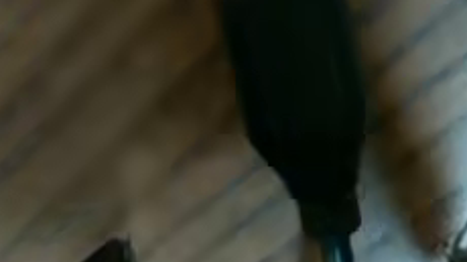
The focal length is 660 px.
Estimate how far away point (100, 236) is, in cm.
10.5
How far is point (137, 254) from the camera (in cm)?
10.6
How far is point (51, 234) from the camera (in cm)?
10.5
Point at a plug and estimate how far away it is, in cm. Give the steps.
Position in the image: (289, 33)
Edge pixels: (232, 66), (354, 41)
Size in pixels = √((354 − 232)² + (66 − 41)²) = 125 px
Actual size ≈ 1.6 cm
Depth = focal length × actual size / size in pixels = 660 × 1.6 / 125 = 8.4 cm
